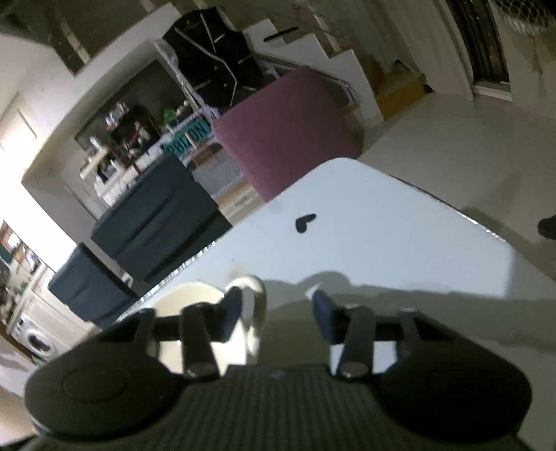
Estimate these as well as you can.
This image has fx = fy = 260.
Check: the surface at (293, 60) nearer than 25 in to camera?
No.

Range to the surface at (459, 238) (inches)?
The distance between the lens and the surface at (459, 238) is 6.3 in.

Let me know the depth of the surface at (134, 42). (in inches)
Along the camera's viewing axis, the surface at (134, 42) is 41.1 in out.

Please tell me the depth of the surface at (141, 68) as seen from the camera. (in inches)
The camera is separated from the surface at (141, 68) by 57.3 in.

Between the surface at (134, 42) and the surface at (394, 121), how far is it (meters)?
distance from the surface at (394, 121) to the surface at (134, 42) is roughly 1.936 m

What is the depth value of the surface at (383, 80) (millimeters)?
From where the picture was taken, the surface at (383, 80) is about 1884 mm away.

